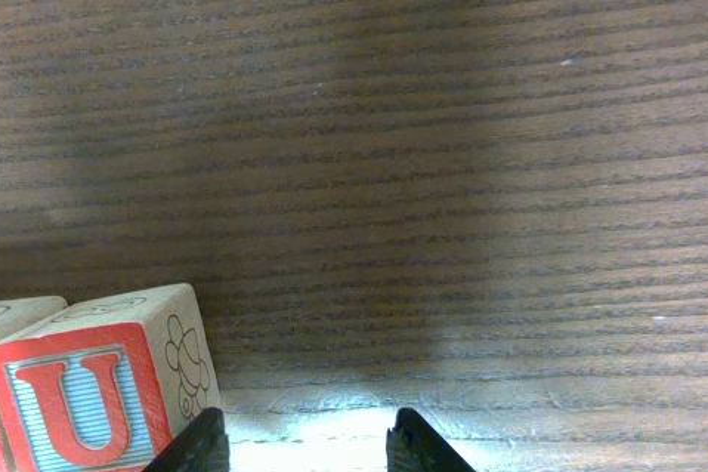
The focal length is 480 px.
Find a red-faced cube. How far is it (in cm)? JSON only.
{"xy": [101, 376], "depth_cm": 8.2}
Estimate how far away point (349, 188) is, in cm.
10.3
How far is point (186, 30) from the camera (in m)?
0.10
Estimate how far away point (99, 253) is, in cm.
10.9
